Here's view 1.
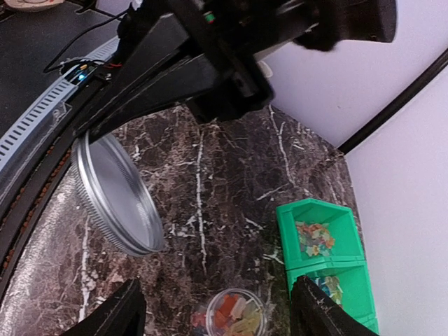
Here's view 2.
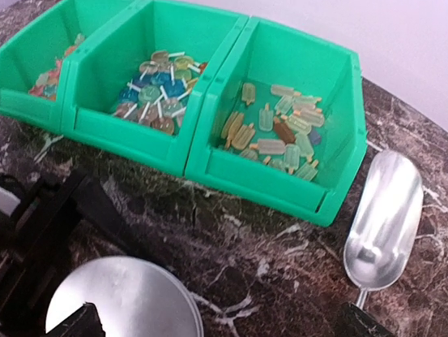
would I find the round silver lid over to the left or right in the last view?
Left.
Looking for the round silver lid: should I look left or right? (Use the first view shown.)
Left.
